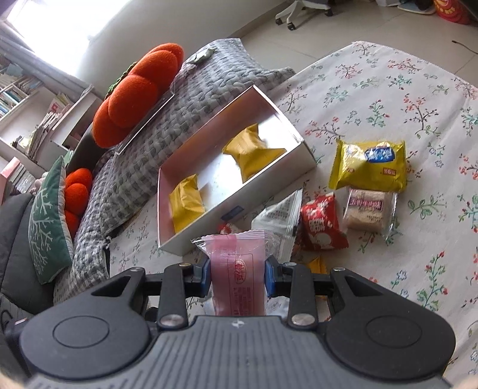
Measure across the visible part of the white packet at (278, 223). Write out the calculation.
Real size ≈ 4.1 cm
Endpoints: (254, 218), (296, 227)
Apparent size = √((296 − 254)² + (227 − 218)²) = 43 px
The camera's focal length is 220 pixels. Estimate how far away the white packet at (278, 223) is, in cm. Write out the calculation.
Distance = focal length × real size ÷ apparent size = 220 × 4.1 ÷ 43 = 21.0 cm
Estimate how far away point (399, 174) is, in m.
0.17
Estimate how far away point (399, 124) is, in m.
0.21
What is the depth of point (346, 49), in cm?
32.3
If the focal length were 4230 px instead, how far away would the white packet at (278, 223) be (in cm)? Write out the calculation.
Distance = focal length × real size ÷ apparent size = 4230 × 4.1 ÷ 43 = 403.3 cm
